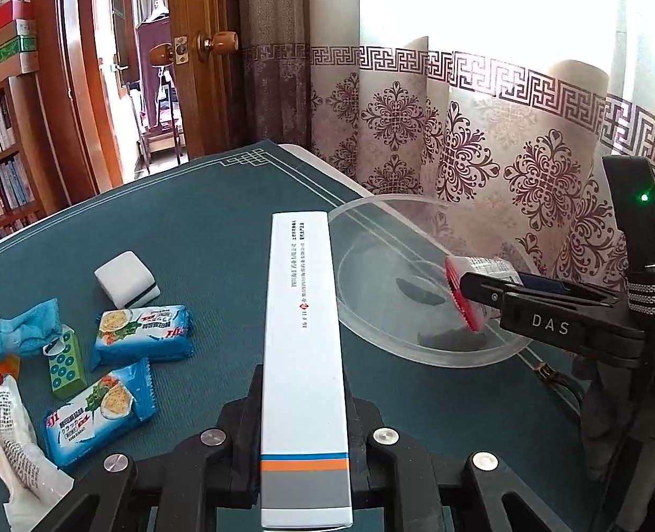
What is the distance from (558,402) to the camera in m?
0.20

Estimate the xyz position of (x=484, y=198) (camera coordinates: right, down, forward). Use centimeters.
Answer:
(21.1, -9.3, 39.8)

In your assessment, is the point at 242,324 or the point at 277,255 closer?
the point at 277,255

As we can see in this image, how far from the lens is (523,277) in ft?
0.76

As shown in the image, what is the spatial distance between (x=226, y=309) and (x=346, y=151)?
2.144ft

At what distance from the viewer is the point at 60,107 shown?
2.801 ft

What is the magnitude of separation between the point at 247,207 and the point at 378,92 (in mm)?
362

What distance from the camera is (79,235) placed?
0.36 meters

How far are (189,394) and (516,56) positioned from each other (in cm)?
48.0

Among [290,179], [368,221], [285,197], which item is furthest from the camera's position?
[290,179]

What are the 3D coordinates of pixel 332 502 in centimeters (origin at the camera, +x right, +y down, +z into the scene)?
(0.2, 5.1, 5.8)

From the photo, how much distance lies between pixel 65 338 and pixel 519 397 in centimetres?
38.4

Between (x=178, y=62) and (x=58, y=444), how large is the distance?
616 mm

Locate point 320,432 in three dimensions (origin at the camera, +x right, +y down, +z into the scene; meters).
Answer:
(-0.001, 0.040, 0.072)

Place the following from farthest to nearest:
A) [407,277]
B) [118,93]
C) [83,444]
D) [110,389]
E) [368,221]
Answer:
[118,93] → [368,221] → [407,277] → [110,389] → [83,444]

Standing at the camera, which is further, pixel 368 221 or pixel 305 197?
pixel 305 197

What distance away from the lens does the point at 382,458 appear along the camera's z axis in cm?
6.9

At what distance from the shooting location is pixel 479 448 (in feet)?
0.59

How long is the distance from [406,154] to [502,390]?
541mm

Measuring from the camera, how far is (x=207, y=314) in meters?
0.27

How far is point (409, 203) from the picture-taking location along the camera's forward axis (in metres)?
0.37

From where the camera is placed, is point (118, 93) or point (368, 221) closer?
point (368, 221)

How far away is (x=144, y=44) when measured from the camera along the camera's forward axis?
5.653ft
